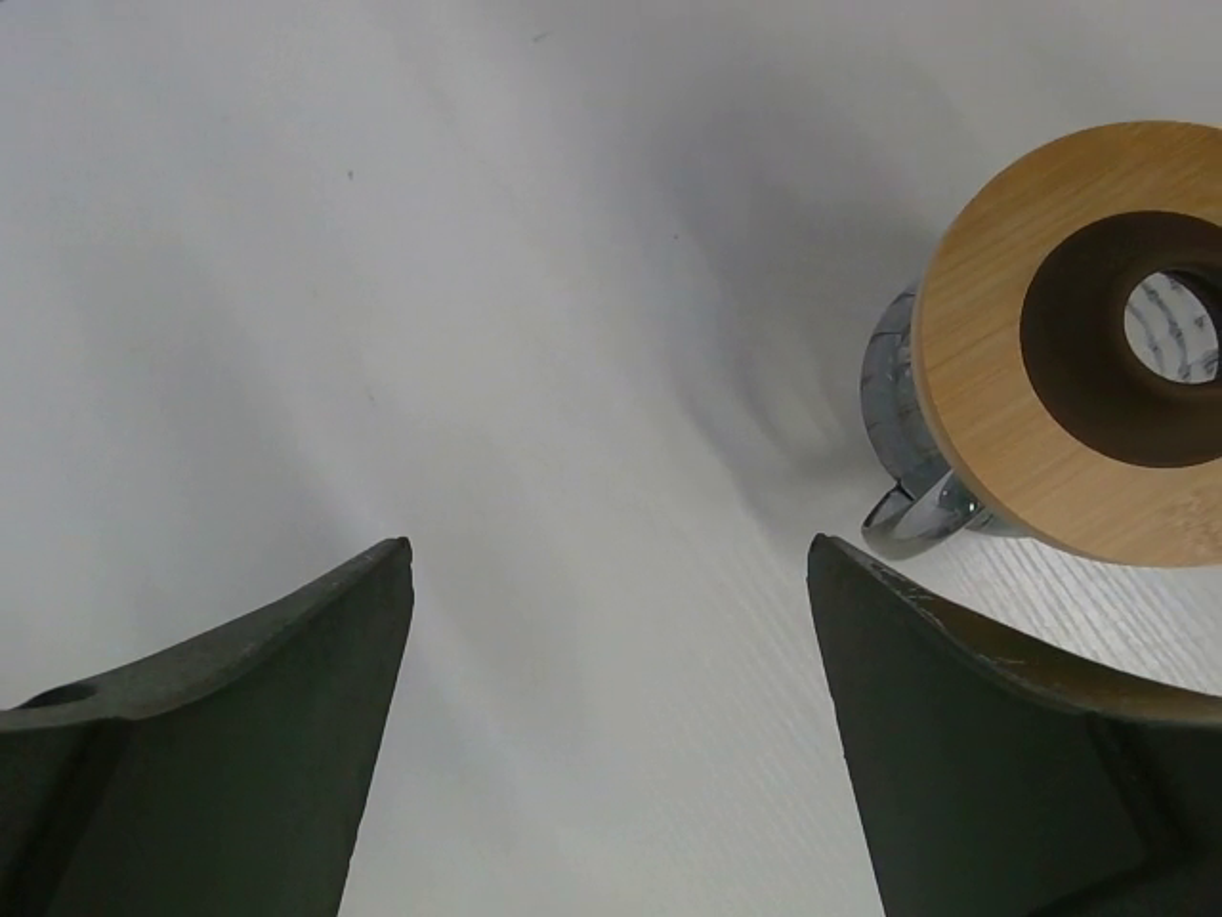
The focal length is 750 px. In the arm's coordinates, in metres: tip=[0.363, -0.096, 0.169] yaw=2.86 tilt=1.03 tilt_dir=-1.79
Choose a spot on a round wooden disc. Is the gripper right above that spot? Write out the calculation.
Round wooden disc: at (1024, 362)
Going straight down, the gripper lands at: (654, 563)
Gap right in the image: about 0.108 m
Gap up in the image: about 0.053 m
Image right, in the arm's axes = (cos(yaw), sin(yaw)) = (cos(2.86), sin(2.86)) = (-0.961, 0.278)
Image up, in the arm's axes = (-sin(yaw), cos(yaw)) = (-0.278, -0.961)
Move = gap right * image right + gap up * image up = 0.108 * (-0.961, 0.278) + 0.053 * (-0.278, -0.961) = (-0.119, -0.021) m
New position = tip + move = (0.363, -0.096) + (-0.119, -0.021) = (0.244, -0.117) m
Distance to move = sqrt((-0.119)^2 + (-0.021)^2) = 0.121 m
Lined up (within 0.02 m)? 0.121 >= 0.02, so no
